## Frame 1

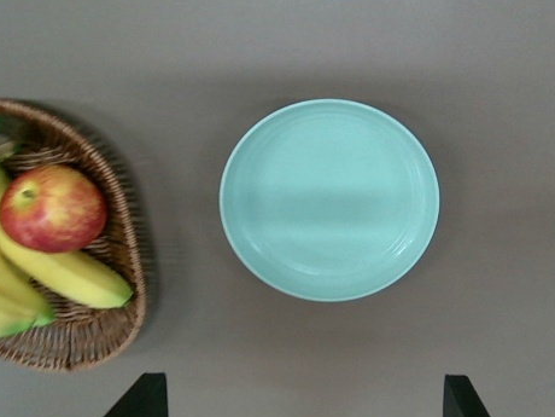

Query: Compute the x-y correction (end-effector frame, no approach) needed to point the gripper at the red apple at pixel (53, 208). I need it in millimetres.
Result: 216 millimetres left, 43 millimetres up
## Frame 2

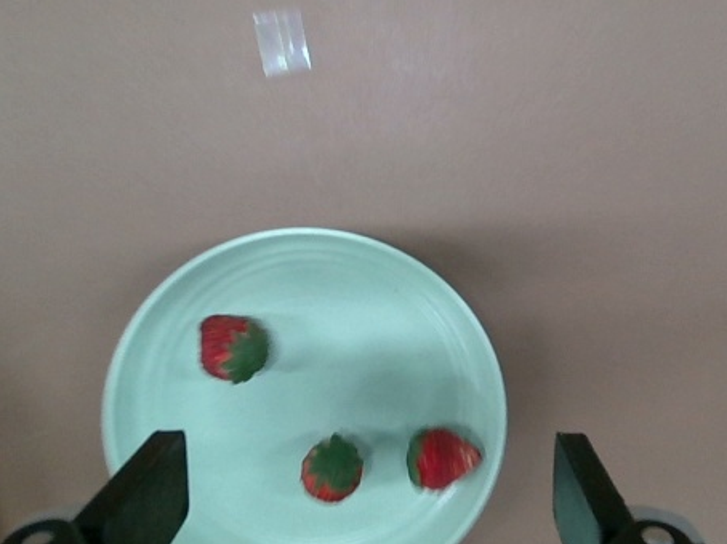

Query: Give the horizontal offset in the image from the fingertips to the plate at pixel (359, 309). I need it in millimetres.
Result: 17 millimetres left
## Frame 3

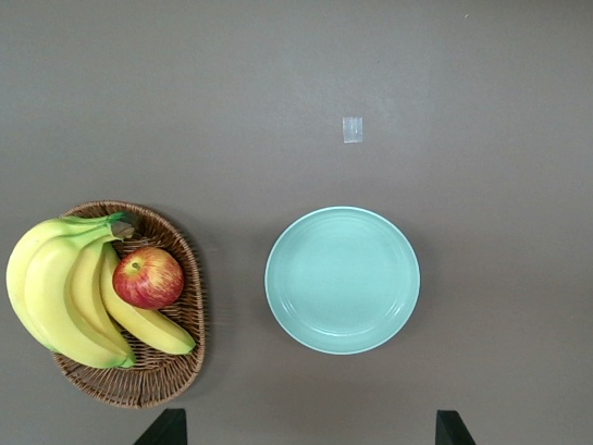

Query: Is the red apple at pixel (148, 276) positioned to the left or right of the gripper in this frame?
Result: left
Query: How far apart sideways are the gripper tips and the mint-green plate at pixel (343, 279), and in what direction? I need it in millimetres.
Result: 14 millimetres right
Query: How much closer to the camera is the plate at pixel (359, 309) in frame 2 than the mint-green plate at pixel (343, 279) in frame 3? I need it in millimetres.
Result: 236 millimetres
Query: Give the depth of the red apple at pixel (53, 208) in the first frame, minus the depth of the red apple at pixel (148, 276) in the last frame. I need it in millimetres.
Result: -113 millimetres
